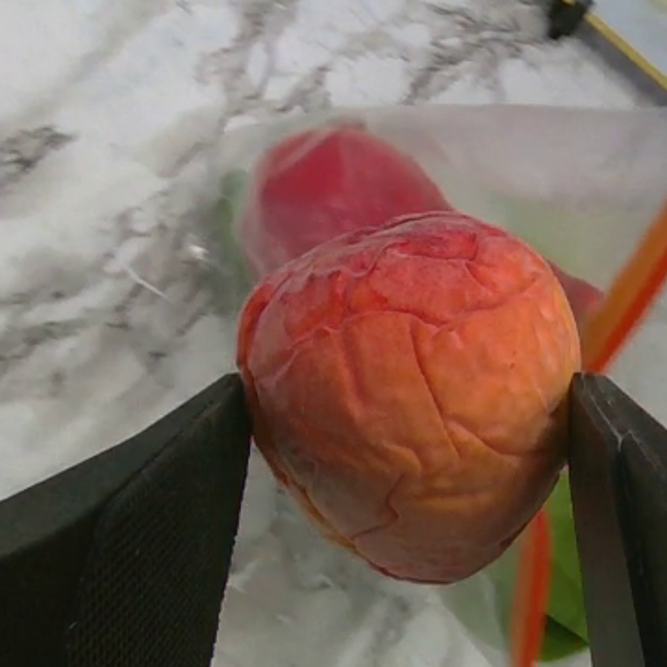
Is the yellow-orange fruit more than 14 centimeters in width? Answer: no
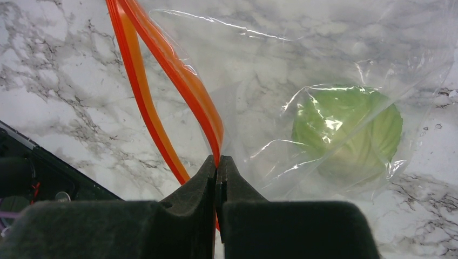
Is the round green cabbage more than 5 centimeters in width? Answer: yes
